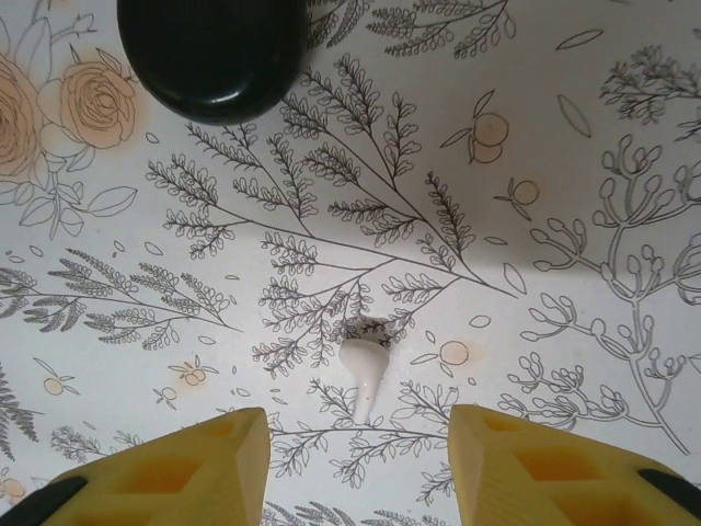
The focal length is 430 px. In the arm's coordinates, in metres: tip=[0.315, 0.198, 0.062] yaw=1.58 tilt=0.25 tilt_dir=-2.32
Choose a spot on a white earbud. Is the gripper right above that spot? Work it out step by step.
White earbud: at (365, 367)
Where the gripper would land: (384, 331)
Error right in the picture ≈ -0.006 m
Error up in the picture ≈ -0.012 m
Picture right, in the arm's axes = (cos(yaw), sin(yaw)) = (cos(1.58), sin(1.58)) = (-0.009, 1.000)
Picture up, in the arm's axes = (-sin(yaw), cos(yaw)) = (-1.000, -0.009)
Move = error right × picture right + error up × picture up = -0.006 × (-0.009, 1.000) + (-0.012) × (-1.000, -0.009) = (0.012, -0.006) m
New position = tip + move = (0.315, 0.198) + (0.012, -0.006) = (0.327, 0.192) m
Length of the move = √(0.012² + (-0.006)²) = 0.013 m
Lined up (within 0.02 m)? 0.013 < 0.02, so yes
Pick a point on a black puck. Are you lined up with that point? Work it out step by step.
Black puck: at (214, 55)
Where the gripper would land: (384, 331)
Error right in the picture ≈ -0.040 m
Error up in the picture ≈ 0.081 m
Picture right, in the arm's axes = (cos(yaw), sin(yaw)) = (cos(1.58), sin(1.58)) = (-0.009, 1.000)
Picture up, in the arm's axes = (-sin(yaw), cos(yaw)) = (-1.000, -0.009)
Move = error right × picture right + error up × picture up = -0.040 × (-0.009, 1.000) + 0.081 × (-1.000, -0.009) = (-0.081, -0.041) m
New position = tip + move = (0.315, 0.198) + (-0.081, -0.041) = (0.234, 0.157) m
Length of the move = √((-0.081)² + (-0.041)²) = 0.091 m
Lined up (within 0.02 m)? 0.091 ≥ 0.02, so no
